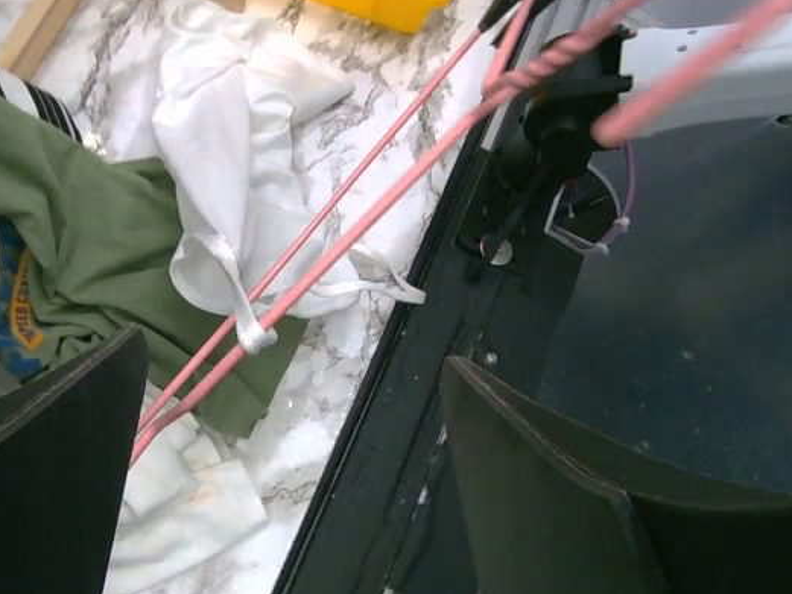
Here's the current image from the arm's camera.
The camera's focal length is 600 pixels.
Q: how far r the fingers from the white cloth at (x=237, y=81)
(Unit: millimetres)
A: About 406 mm
